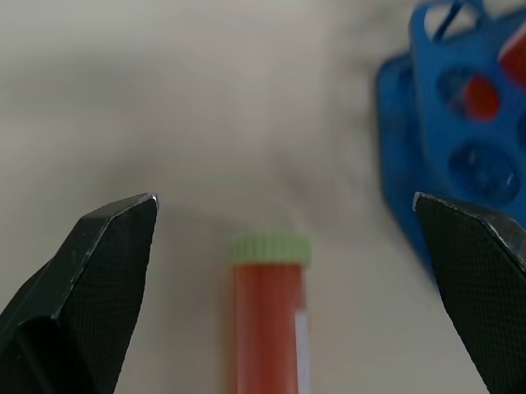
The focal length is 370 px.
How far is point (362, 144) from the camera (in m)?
0.186
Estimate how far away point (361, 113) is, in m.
0.194
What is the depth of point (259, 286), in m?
0.134
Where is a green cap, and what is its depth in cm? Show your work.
Pixel: (265, 247)
Endpoints: (270, 262), (271, 233)
Apparent span = √((271 − 270)² + (262 − 233)²) = 29 px
Actual span ≈ 1.0 cm
Distance = focal length × actual span / apparent span = 370 × 1.0 / 29 = 12.8 cm
